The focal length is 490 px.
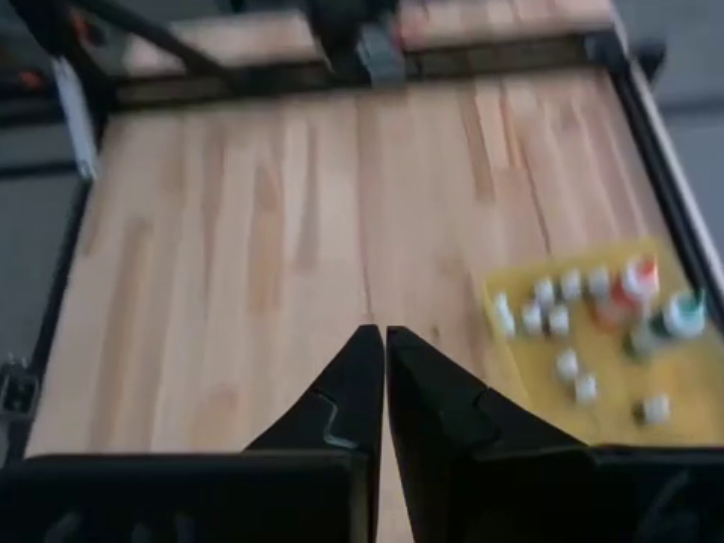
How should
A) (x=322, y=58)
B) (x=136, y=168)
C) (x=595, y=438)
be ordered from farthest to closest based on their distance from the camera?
(x=322, y=58), (x=136, y=168), (x=595, y=438)

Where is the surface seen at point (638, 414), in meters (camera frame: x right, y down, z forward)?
(0.270, 0.139, 0.488)

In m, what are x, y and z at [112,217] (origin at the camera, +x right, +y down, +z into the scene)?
(-0.333, -0.072, 0.641)

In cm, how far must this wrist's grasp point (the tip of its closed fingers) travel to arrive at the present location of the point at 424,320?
44.4

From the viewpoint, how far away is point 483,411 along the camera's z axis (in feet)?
0.230

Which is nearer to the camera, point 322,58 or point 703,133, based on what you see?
point 322,58

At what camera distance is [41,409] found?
1.742ft

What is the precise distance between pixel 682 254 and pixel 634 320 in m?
0.107

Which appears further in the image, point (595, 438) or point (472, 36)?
point (472, 36)

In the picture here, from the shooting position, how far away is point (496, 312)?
0.501 metres

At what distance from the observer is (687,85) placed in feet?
5.794

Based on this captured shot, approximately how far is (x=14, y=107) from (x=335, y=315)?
0.620 metres

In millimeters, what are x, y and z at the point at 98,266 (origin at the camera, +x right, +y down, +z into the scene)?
(-333, -7, 608)

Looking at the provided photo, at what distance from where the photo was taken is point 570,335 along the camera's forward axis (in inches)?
20.83

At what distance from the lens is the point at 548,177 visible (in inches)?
24.41

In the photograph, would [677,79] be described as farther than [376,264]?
Yes

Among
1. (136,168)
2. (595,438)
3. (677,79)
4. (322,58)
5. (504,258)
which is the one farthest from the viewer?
(677,79)

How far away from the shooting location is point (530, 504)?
47mm

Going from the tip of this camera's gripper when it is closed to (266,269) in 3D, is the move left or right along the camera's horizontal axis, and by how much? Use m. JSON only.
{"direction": "left", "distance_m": 0.122}

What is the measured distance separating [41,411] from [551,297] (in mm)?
569

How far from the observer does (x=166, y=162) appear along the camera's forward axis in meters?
0.678

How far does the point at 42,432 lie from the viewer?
0.520 metres

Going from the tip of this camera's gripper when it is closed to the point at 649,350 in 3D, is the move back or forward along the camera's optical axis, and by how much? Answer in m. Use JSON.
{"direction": "forward", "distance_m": 0.371}

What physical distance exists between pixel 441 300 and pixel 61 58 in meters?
0.582

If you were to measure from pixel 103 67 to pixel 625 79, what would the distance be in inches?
28.78

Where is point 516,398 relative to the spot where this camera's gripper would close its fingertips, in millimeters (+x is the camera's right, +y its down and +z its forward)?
(150, 111, 395)

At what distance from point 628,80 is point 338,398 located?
29.34 inches
